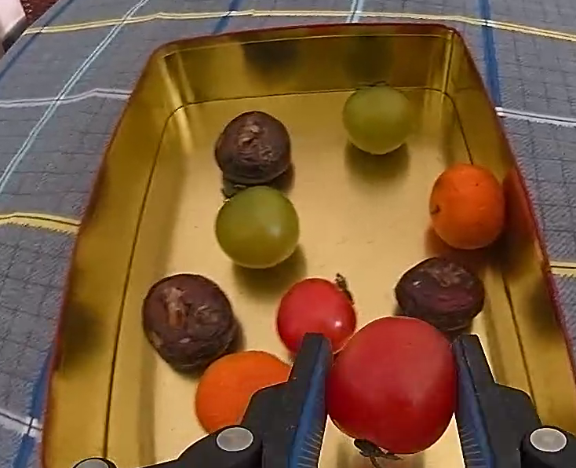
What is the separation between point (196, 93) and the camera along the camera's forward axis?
0.287m

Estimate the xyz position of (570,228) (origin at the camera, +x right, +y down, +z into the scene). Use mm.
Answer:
(141, -2, 212)

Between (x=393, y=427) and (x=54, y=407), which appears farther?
(x=54, y=407)

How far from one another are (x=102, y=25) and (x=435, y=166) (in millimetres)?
329

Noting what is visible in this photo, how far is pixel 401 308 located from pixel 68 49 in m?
0.362

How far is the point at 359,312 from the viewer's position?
204 millimetres

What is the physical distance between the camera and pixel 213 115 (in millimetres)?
288

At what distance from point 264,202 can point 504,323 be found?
113mm

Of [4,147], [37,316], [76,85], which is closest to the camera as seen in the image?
[37,316]

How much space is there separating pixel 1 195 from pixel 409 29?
274mm

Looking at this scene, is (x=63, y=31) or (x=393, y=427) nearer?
(x=393, y=427)

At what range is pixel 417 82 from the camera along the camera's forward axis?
27.3 centimetres

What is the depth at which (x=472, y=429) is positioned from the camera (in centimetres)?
8.1

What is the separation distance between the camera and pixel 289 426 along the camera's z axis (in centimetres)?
8.2

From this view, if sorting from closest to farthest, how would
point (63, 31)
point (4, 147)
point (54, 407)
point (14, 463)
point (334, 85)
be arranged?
point (54, 407) → point (14, 463) → point (334, 85) → point (4, 147) → point (63, 31)

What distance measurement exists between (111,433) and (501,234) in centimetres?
18.9

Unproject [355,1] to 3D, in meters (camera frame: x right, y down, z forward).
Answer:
(0.048, -0.189, 0.359)

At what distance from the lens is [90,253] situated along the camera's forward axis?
0.191 meters

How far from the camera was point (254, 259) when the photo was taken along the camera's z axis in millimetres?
205

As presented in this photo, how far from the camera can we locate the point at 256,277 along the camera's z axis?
0.724 feet

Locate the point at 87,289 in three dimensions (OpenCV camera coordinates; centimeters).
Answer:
(-8.3, 2.2, 18.5)

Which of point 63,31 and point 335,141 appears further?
point 63,31

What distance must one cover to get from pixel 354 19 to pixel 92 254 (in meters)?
0.262
